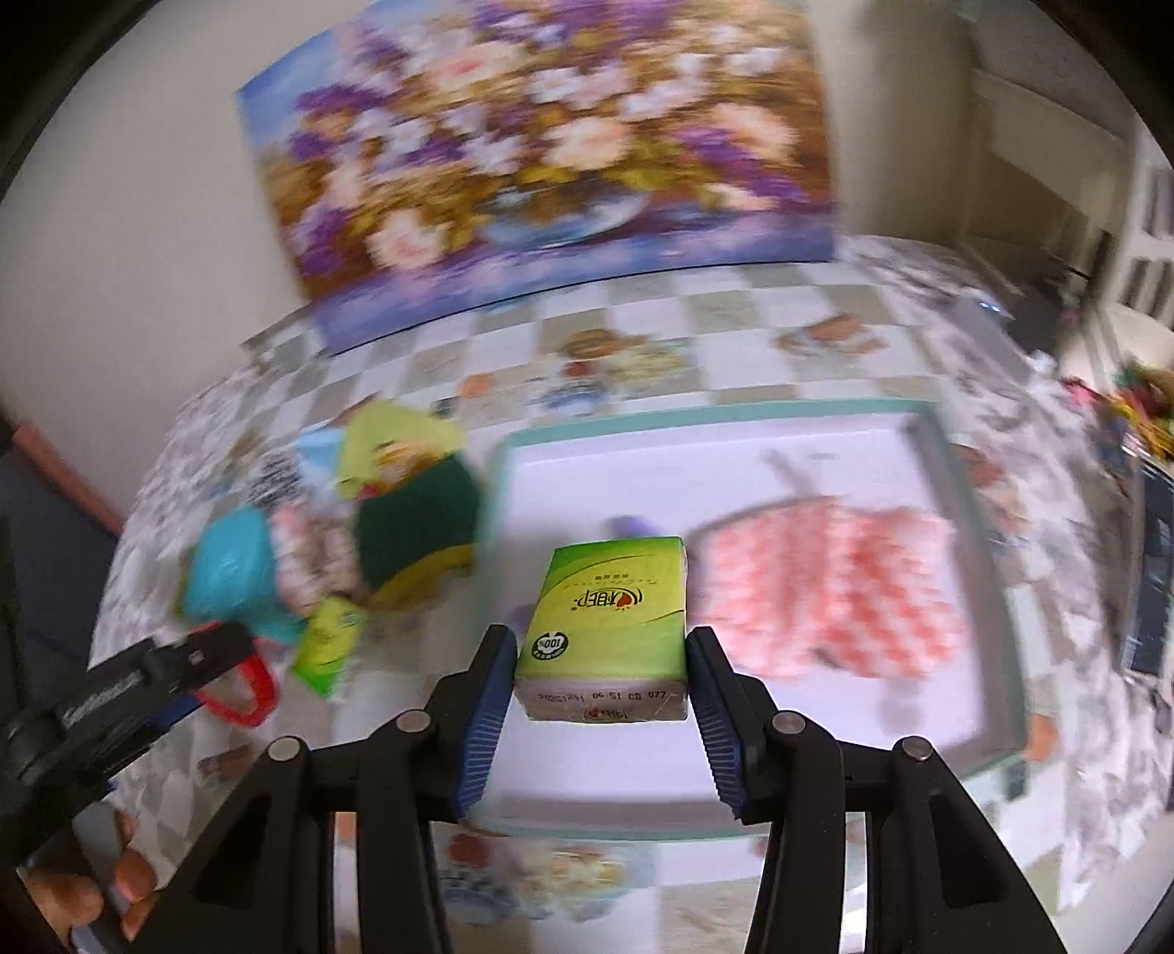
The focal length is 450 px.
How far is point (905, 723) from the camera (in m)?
0.180
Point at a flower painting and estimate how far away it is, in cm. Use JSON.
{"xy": [549, 159], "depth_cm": 32.3}
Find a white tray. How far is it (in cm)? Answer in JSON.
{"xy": [976, 587], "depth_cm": 19.6}
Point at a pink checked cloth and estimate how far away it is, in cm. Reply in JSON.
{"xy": [830, 587], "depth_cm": 19.0}
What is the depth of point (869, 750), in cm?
6.9
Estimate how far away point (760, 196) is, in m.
0.337
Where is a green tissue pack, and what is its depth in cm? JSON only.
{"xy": [609, 624], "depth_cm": 11.9}
